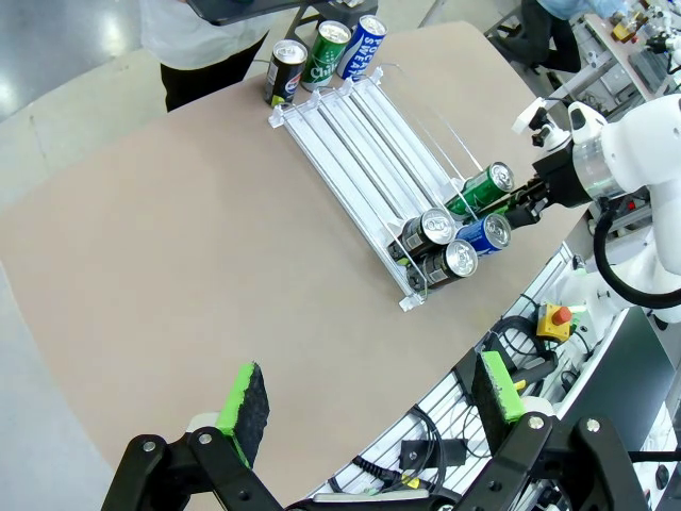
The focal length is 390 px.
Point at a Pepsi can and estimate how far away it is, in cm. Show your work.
Pixel: (487, 234)
Opposite edges: (477, 221), (493, 253)
Size in pixels = sqrt((493 - 477)^2 + (253 - 221)^2) = 36 px
Physical size ≈ 5.0 cm
Depth = focal length * physical size / size in pixels = 390 * 5.0 / 36 = 54.2 cm
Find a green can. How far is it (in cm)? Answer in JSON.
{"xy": [495, 181], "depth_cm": 53.3}
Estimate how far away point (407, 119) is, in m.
0.694
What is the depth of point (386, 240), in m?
0.602
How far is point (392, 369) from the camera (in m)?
0.560
